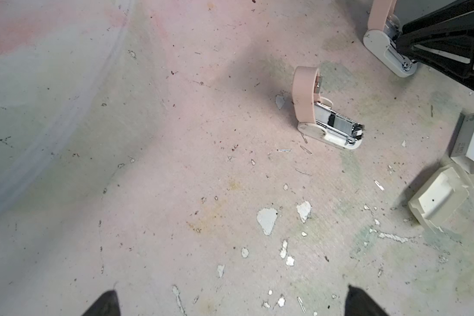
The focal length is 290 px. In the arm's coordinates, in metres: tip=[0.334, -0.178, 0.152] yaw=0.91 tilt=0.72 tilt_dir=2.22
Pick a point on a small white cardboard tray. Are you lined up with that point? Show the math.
Small white cardboard tray: at (436, 199)
Spot straight below the gripper: (188, 244)
Error right in the image ~ 0.241 m
Error up in the image ~ 0.032 m
Image right, in the arm's axes = (cos(yaw), sin(yaw)) = (cos(0.91), sin(0.91)) = (0.614, 0.790)
Image up, in the arm's axes = (-sin(yaw), cos(yaw)) = (-0.790, 0.614)
Move = error right * image right + error up * image up = 0.241 * (0.614, 0.790) + 0.032 * (-0.790, 0.614) = (0.123, 0.210) m
New position = tip + move = (0.334, -0.178) + (0.123, 0.210) = (0.457, 0.032) m
Length of the move = sqrt(0.123**2 + 0.210**2) = 0.243 m
Lined up (within 0.02 m)? 0.243 >= 0.02, so no
